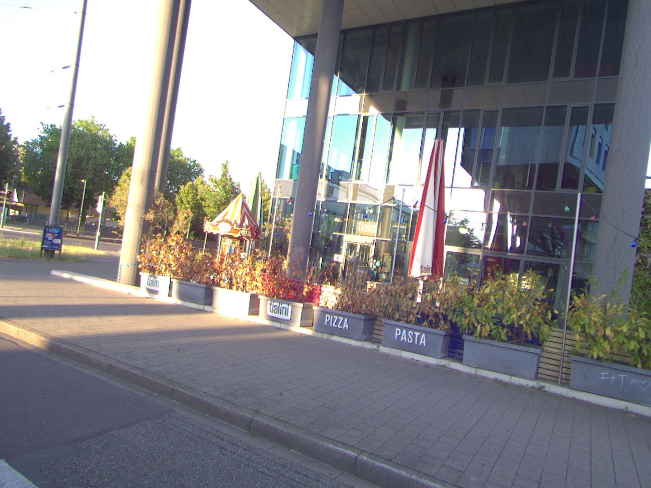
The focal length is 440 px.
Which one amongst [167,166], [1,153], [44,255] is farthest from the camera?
[1,153]

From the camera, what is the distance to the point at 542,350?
5.65 meters

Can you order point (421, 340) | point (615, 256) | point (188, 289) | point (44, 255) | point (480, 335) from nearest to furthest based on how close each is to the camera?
1. point (480, 335)
2. point (421, 340)
3. point (615, 256)
4. point (188, 289)
5. point (44, 255)

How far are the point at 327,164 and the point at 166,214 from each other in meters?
7.85

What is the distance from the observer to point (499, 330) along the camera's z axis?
5.96m

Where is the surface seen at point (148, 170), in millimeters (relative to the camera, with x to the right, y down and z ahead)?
(-4651, -1851, 11759)

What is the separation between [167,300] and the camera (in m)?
9.63

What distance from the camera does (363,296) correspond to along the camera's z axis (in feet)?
24.0

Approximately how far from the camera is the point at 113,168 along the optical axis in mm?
66438

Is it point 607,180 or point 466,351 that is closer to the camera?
point 466,351

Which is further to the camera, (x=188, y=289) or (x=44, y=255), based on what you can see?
(x=44, y=255)

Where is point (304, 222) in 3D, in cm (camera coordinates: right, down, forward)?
(-56, -55, 1188)

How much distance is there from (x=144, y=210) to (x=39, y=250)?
40.3ft

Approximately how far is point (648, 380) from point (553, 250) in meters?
9.12

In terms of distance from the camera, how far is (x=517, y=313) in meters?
5.82

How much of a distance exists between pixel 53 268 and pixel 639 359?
15595mm

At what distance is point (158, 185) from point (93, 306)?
6524mm

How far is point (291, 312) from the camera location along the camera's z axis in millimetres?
7784

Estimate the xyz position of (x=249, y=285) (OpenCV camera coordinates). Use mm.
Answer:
(-1414, 749, 8220)

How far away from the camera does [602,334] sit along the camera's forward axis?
5247mm

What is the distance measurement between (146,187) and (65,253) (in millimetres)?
11918

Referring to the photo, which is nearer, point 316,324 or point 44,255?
point 316,324

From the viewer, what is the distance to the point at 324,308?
7.62 meters
